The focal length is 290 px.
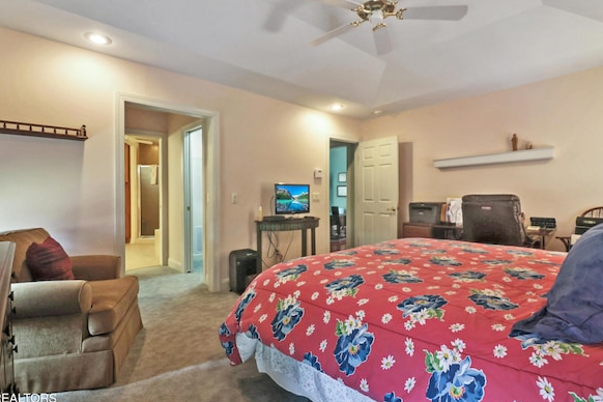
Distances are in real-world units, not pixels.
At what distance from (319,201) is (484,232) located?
2375 millimetres

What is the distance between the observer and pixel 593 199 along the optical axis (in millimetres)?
3313

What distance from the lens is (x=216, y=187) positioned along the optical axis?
3533 millimetres

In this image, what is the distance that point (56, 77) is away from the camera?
99.6 inches

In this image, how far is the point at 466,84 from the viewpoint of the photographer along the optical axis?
3.77m

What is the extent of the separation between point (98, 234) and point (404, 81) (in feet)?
13.1

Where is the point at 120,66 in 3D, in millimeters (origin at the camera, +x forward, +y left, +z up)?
(2870, 1820, 1350)

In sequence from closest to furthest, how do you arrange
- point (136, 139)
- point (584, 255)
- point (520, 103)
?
point (584, 255) → point (520, 103) → point (136, 139)

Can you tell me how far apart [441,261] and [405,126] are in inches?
142

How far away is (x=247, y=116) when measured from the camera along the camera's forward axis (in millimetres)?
3853

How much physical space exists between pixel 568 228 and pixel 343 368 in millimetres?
3728

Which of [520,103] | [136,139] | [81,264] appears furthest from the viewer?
[136,139]

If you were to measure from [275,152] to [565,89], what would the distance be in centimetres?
357

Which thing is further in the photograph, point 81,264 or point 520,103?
point 520,103

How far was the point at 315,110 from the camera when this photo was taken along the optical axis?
4661mm

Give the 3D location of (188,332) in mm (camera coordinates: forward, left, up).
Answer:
(2471, 967, -1113)

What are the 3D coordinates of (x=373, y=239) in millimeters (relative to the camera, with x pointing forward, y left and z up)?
(5176, -1261, -680)

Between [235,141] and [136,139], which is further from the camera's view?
[136,139]

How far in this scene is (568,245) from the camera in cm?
322

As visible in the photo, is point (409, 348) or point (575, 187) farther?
point (575, 187)

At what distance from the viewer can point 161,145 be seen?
4.59 m

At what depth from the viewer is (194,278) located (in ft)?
13.2

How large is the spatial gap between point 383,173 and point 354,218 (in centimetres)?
105
